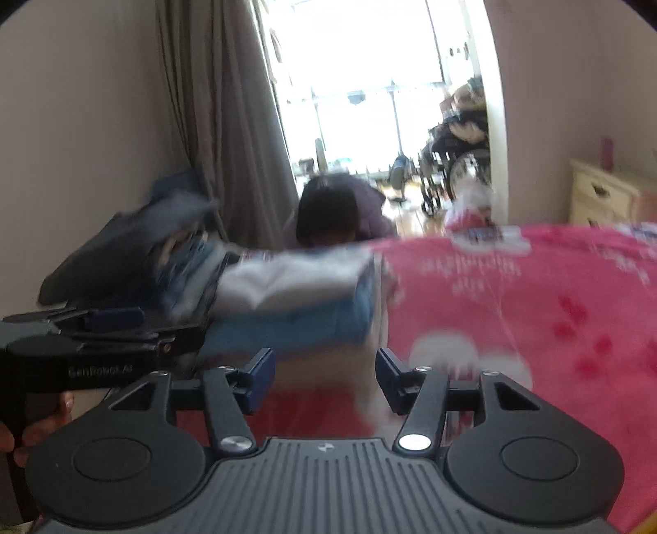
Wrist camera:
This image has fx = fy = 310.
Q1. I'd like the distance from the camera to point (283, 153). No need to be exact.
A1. 139 cm

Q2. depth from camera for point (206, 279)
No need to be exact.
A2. 44 cm

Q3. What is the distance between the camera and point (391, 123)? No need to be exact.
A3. 240 cm

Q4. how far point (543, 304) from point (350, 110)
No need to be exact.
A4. 249 cm

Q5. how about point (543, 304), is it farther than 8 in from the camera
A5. yes

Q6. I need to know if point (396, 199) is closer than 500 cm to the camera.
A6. yes

